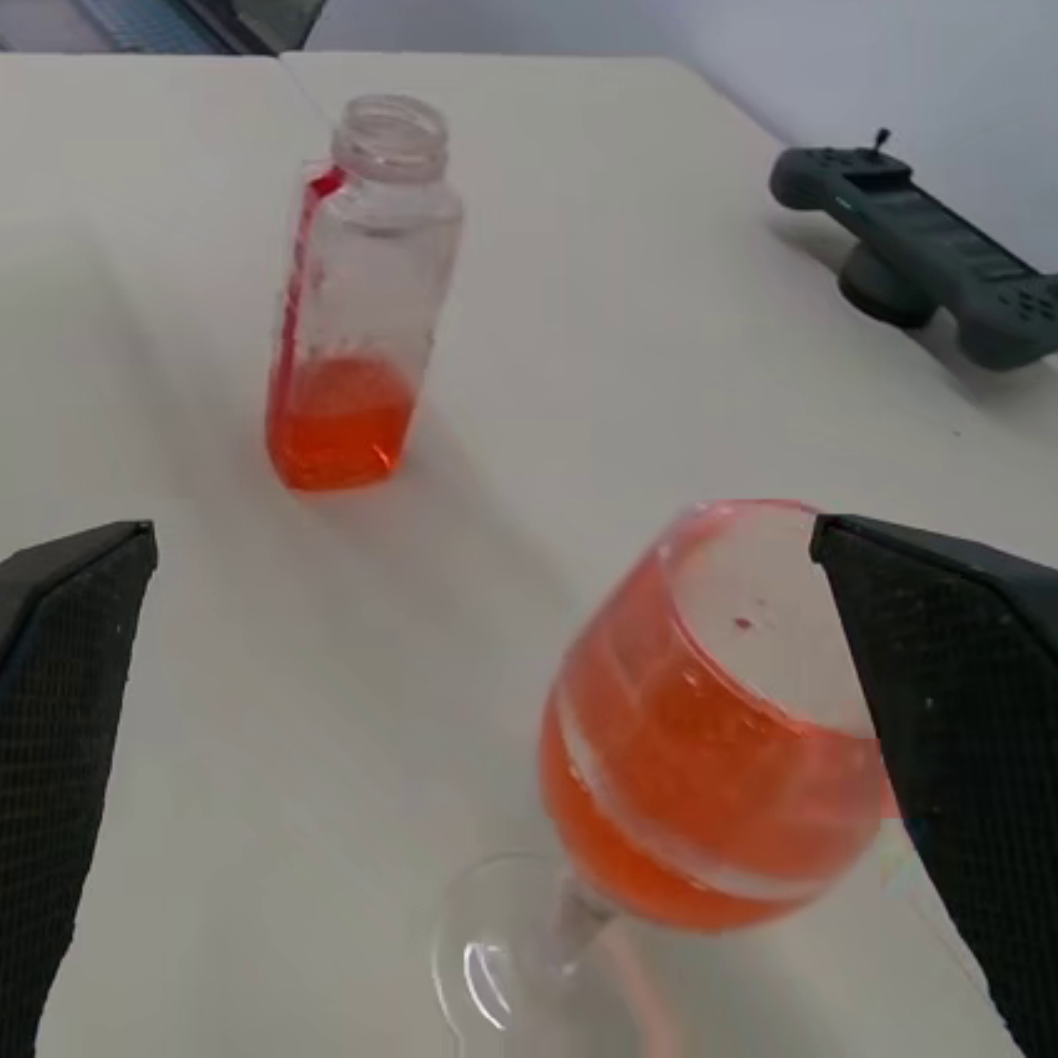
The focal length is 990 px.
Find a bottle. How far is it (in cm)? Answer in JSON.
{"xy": [350, 320], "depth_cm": 34.6}
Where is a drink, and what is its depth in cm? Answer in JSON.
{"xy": [702, 769], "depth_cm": 16.7}
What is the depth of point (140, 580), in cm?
10.0
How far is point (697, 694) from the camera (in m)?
0.17
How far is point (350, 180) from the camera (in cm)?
31.9
